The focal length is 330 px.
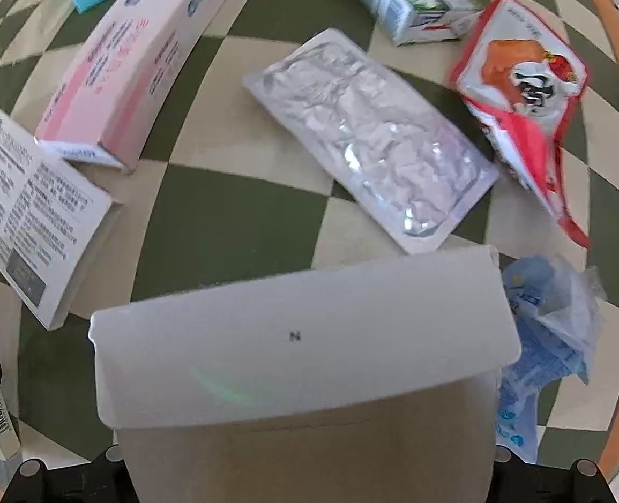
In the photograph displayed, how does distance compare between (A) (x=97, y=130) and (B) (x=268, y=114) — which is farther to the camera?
(B) (x=268, y=114)

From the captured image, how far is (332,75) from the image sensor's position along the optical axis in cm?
14.7

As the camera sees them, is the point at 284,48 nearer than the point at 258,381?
No

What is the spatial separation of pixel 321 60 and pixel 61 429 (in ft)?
0.77

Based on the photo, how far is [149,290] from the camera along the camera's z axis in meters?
0.13

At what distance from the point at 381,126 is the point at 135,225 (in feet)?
0.39

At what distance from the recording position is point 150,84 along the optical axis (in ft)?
0.43

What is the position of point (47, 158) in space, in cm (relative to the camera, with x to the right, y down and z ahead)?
(-14.4, -5.9, 13.7)

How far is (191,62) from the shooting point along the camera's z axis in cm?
14.6

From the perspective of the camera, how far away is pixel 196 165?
0.456 feet

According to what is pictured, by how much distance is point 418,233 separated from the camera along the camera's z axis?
13.8 cm

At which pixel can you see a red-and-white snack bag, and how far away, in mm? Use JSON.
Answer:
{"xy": [524, 91], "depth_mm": 128}

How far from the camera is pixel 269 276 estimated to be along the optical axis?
0.13 m

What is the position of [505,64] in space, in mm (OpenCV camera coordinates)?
(99, -102, 130)

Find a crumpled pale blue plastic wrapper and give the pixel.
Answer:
(546, 327)

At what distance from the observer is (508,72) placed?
13.0 cm

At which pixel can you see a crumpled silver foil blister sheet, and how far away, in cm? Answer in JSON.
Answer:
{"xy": [374, 140], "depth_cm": 14.2}

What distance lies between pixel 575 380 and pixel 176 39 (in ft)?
0.94

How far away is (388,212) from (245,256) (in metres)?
0.06
